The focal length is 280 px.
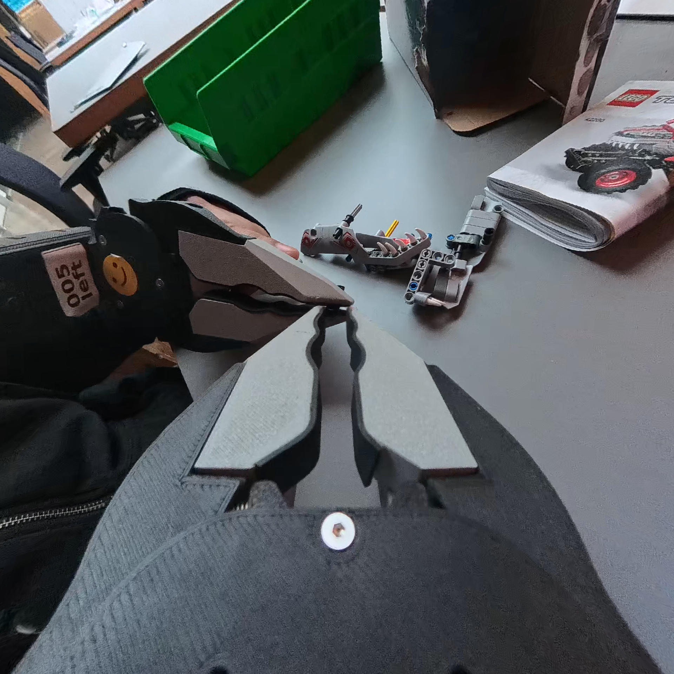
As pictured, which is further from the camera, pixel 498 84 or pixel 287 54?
pixel 287 54

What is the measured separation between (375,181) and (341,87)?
212 mm

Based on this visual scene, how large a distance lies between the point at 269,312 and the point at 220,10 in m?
0.802

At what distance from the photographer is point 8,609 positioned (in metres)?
0.149

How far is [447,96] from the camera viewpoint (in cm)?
31.5

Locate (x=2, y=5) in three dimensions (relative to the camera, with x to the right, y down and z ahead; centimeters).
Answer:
(-439.8, -435.7, 371.6)

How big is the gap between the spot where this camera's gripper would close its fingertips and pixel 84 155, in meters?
1.184

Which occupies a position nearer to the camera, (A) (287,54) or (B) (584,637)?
(B) (584,637)

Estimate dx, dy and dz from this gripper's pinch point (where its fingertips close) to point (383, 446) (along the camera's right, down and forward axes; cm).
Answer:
(1.2, 4.0, -8.4)

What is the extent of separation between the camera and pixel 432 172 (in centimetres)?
27.4

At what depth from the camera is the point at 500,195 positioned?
22.7 centimetres

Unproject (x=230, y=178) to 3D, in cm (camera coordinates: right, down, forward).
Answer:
(-15.4, -22.9, 40.8)

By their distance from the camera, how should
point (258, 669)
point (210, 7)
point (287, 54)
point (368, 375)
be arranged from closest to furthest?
point (258, 669) → point (368, 375) → point (287, 54) → point (210, 7)

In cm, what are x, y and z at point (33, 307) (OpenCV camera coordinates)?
(-14.8, -1.4, 13.8)

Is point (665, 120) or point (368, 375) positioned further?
point (665, 120)

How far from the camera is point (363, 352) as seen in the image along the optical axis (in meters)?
0.101

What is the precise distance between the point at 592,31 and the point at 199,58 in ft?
1.614

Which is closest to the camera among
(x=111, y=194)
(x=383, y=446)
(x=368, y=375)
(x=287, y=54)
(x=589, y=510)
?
(x=383, y=446)

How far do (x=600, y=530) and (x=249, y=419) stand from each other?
0.168 m

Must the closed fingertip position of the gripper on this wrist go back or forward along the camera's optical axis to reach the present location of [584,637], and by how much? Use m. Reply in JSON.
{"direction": "back", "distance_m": 0.114}

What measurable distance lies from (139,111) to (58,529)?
2.531 feet

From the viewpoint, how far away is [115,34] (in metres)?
1.111

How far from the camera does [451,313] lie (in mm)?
203

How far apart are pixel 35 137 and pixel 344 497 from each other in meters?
6.840

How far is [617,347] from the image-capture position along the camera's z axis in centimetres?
16.0

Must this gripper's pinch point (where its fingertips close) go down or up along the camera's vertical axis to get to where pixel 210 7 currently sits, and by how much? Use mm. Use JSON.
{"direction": "up", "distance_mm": 725}

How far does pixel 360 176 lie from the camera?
310 mm
